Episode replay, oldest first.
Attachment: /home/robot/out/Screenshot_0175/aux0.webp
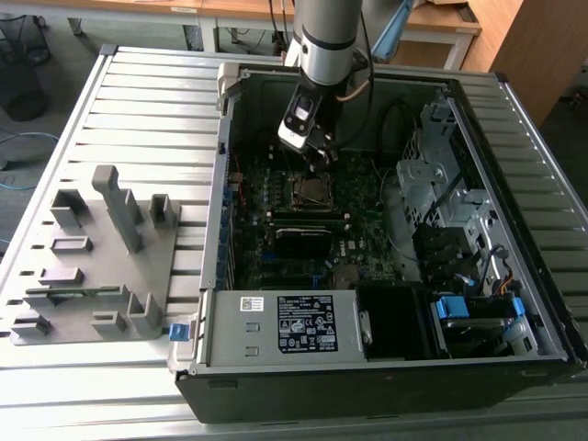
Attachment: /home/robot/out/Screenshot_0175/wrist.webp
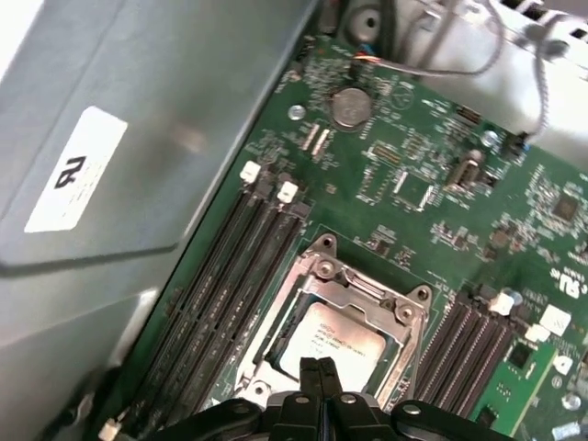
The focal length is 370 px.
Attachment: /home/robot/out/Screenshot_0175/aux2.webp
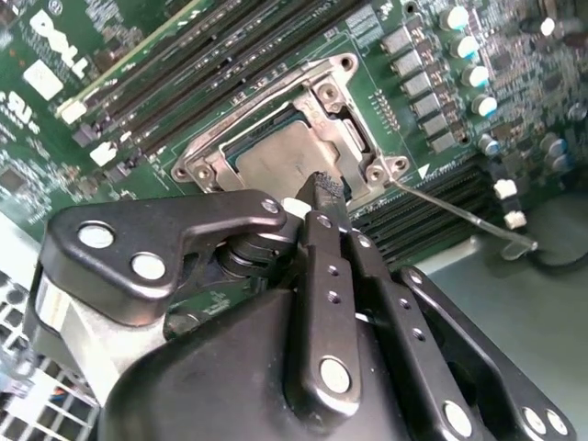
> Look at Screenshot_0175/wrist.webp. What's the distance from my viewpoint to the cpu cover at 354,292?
approx. 18.2 cm
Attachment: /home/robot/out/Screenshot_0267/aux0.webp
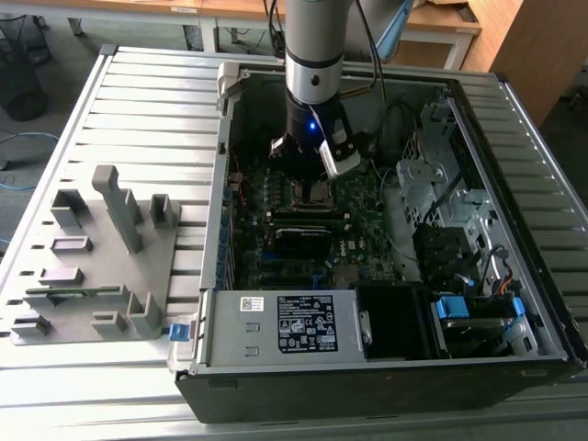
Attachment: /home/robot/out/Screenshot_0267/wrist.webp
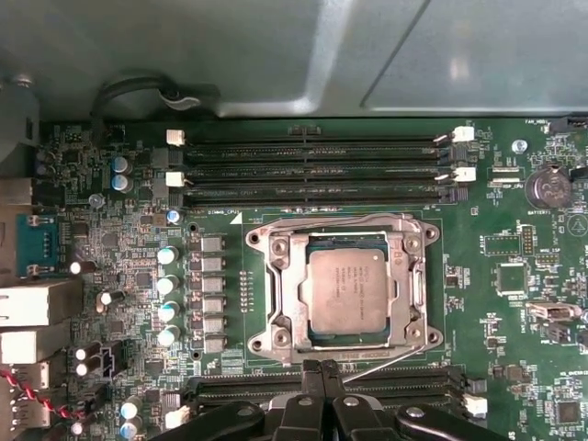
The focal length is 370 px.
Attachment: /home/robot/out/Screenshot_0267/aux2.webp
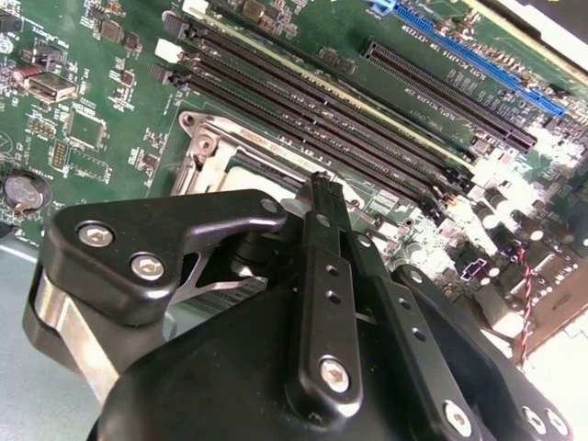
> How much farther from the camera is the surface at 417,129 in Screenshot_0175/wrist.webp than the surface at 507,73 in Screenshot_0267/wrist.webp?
4.0 cm
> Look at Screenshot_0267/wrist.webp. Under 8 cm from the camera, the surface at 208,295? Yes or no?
no
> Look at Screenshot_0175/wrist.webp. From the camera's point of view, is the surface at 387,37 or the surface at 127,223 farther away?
the surface at 387,37
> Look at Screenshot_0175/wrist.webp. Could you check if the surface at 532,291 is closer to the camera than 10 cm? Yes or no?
no
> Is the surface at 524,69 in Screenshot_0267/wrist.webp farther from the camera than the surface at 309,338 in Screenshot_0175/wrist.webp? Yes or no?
no
